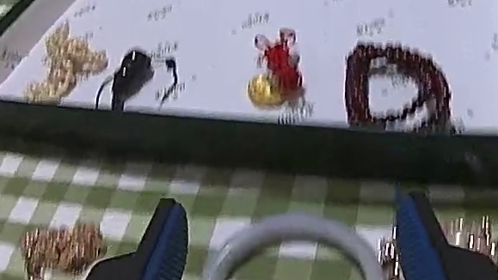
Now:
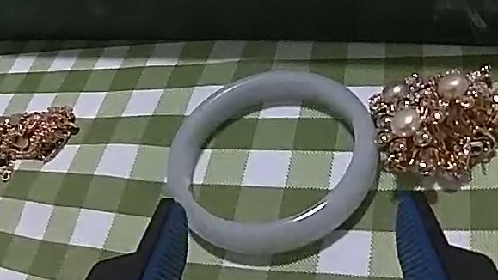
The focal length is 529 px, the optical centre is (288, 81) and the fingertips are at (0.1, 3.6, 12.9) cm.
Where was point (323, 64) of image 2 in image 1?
[337, 205]
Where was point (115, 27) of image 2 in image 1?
[137, 143]
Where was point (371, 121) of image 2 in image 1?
[381, 270]
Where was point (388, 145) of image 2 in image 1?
out of view
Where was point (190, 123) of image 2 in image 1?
[214, 259]
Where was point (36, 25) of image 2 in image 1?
[57, 129]
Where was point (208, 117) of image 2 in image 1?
[231, 255]
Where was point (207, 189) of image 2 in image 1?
out of view
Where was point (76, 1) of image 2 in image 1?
[99, 122]
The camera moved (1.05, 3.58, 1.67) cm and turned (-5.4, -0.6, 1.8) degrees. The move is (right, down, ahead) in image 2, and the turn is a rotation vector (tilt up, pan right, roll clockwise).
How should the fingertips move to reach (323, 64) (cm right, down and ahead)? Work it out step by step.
In image 1: (337, 205)
Lens distortion: small
Without the rotation = (337, 205) rotated by (5.4, 0.6, -1.8) degrees = (345, 152)
Parallax in y = 152 − 64 = 88 px
Pixels from centre = 152 − 81 = 71 px
Depth = (focal length × move down − pixels from centre × move ahead) / parallax = (529 × 3.58 − 71 × 1.67) / 88 = (1893.82 − 118.57) / 88 = 1775.25 / 88 = 20.2 cm
Right of the camera = (x − centre x) × depth / focal length = (323 − 288) × 20.2 / 529 = 1.3 cm
Down from the camera = (y − centre y) × depth / focal length = (64 − 81) × 20.2 / 529 = -0.6 cm
Offset = (right, down, depth) − fingertips = (1.3, -0.6, 20.2) − (0.1, 3.6, 12.9) = (1.2, -4.2, 7.3) cm
Between the fingers? no
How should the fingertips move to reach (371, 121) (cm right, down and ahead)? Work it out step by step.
In image 1: (381, 270)
Lens distortion: too large to triangulate
Estimated depth ≈ 16.5 cm
Right of the camera = (x − centre x) × depth / focal length = (371 − 288) × 16.5 / 529 = 2.6 cm
Down from the camera = (y − centre y) × depth / focal length = (121 − 81) × 16.5 / 529 = 1.2 cm
Offset = (right, down, depth) − fingertips = (2.6, 1.2, 16.5) − (0.1, 3.6, 12.9) = (2.5, -2.4, 3.6) cm
Between the fingers? no
